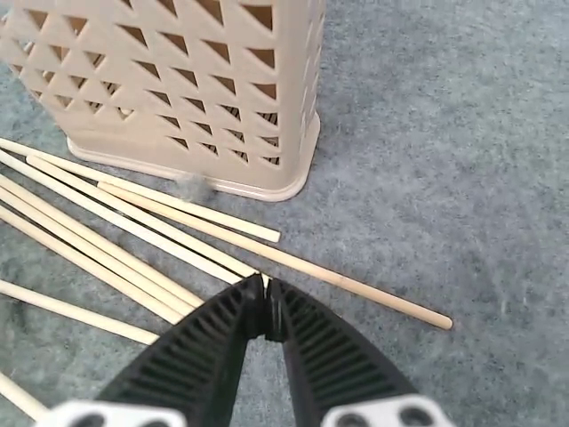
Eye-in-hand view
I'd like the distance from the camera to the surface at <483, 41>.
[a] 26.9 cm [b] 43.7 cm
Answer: a
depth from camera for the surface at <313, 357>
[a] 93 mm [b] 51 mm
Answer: a
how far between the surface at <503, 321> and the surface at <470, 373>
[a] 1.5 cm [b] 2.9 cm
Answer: b
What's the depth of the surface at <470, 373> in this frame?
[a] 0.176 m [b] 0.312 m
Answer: a
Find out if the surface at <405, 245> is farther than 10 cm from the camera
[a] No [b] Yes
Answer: b
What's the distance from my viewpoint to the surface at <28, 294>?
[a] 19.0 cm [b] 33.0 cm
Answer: a
